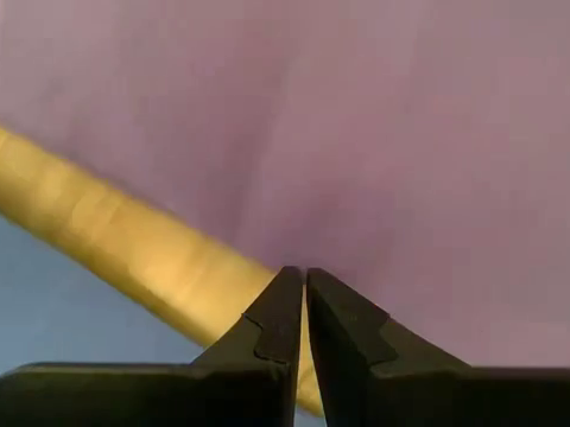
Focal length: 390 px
depth from camera for the spot at pixel [548, 26]
Report lengths in m. Return JSON. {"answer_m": 0.104}
Would you say the spot at pixel [527, 319] lies more than 0.06 m from where the camera is? Return JSON. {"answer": true}
From the camera, how far is the spot at pixel [358, 383] (m)? Return JSON. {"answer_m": 0.064}
Relative to the camera, is the spot at pixel [415, 298] nearer than the spot at pixel [220, 55]? Return JSON. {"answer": false}
